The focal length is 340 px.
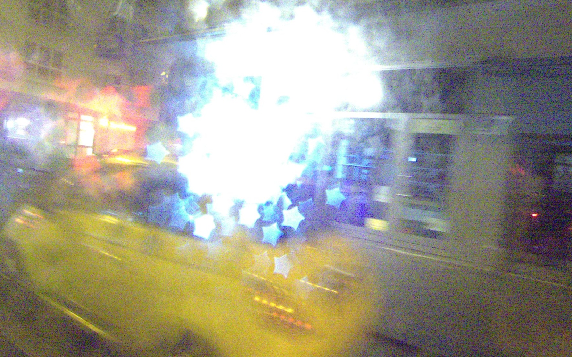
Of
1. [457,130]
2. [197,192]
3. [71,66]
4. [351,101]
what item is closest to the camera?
[197,192]

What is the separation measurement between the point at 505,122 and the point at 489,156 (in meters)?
0.58

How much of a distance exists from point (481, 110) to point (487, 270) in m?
2.58

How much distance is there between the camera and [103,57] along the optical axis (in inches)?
217

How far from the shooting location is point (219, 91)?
353 inches

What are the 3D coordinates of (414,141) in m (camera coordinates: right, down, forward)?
(2.38, -0.67, 6.32)

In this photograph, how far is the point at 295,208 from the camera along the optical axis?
233cm

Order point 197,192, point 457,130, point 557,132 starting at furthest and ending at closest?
point 457,130, point 557,132, point 197,192

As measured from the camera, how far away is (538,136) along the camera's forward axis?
5.71m

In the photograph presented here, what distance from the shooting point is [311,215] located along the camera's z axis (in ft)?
8.77

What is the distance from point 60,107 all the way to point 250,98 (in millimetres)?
18168

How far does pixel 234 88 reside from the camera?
8551mm

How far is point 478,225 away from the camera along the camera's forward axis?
5.76 meters

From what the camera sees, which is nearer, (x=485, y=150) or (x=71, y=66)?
(x=485, y=150)

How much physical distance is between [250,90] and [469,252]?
594cm

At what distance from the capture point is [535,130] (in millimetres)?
5385

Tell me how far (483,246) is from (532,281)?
0.80 meters

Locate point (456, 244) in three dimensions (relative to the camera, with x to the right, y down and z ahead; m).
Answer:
(2.96, 1.11, 5.91)

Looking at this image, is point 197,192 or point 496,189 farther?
point 496,189

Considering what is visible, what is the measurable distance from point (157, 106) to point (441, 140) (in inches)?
850

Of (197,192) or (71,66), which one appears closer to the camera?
(197,192)

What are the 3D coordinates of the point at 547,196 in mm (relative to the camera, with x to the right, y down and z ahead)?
(10440, 687, 13524)

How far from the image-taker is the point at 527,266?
5.43 metres
